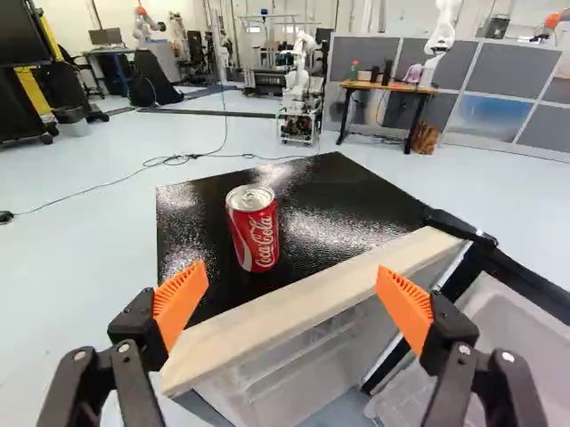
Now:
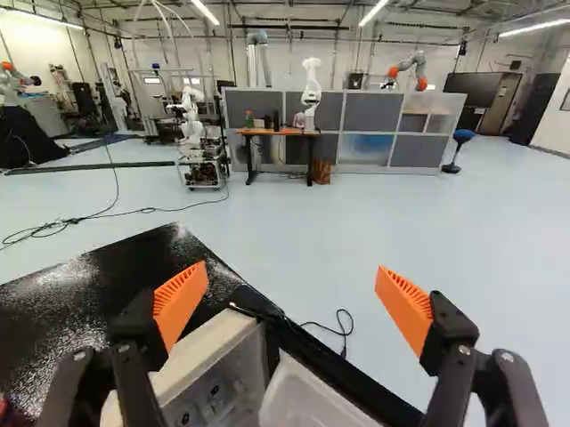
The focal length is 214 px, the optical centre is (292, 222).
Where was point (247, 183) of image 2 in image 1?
[337, 143]
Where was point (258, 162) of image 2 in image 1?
[352, 121]
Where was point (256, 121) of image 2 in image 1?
[361, 73]
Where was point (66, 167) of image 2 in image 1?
[182, 111]
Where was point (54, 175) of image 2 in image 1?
[174, 116]
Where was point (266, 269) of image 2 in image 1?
hidden
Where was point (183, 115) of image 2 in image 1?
[294, 62]
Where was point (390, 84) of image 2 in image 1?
[544, 37]
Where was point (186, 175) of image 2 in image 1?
[282, 127]
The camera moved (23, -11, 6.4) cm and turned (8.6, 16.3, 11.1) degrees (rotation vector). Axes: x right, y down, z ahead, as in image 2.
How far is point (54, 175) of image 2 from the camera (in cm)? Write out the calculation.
In image 1: (174, 116)
Lens distortion: too large to triangulate
Estimated depth ≈ 327.0 cm
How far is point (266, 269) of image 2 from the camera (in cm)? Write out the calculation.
In image 1: hidden, so can't triangulate
Estimated depth ≈ 160.5 cm
